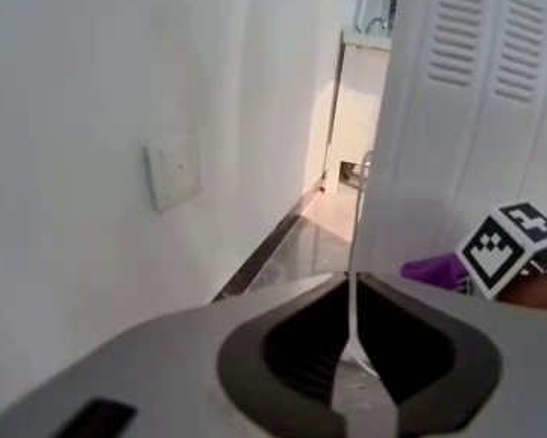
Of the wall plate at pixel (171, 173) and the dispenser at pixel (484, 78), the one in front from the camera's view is the dispenser.
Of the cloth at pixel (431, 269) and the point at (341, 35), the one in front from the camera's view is the cloth at pixel (431, 269).
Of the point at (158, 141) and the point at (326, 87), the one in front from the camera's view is the point at (158, 141).
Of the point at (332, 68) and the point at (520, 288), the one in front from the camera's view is the point at (520, 288).
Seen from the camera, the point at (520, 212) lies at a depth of 0.128 m.
